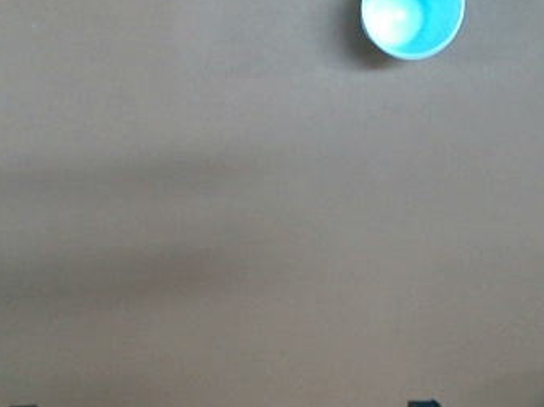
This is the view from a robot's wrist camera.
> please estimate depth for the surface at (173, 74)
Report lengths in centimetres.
Approximately 54.8 centimetres.
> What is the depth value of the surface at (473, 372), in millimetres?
Approximately 603 millimetres.
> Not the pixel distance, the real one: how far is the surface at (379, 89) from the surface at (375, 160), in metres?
Approximately 0.063 metres.
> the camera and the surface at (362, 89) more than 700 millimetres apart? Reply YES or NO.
NO.
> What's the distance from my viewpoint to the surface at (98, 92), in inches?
Approximately 21.7 inches.
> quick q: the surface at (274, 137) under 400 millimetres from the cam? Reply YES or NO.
NO.
